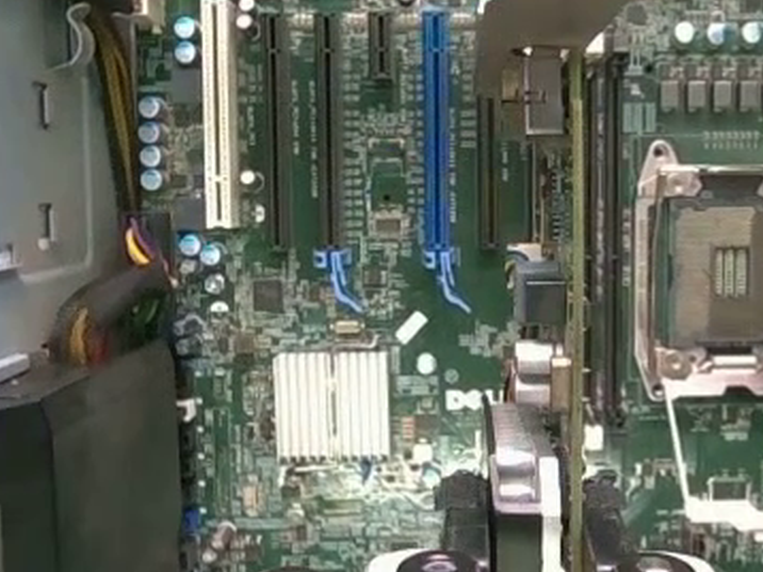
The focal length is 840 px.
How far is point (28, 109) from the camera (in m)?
0.26
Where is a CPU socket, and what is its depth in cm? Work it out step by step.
Location: (732, 302)
Edge pixels: (729, 167), (729, 389)
Size in the image = 389 - 167 = 222 px
Actual size ≈ 8.6 cm
Distance from the camera = focal length · actual size / size in the image = 840 · 8.6 / 222 = 32.5 cm
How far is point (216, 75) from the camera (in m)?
0.31
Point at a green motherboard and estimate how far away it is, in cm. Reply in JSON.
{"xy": [316, 280], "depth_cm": 32.9}
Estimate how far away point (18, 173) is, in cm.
25.0
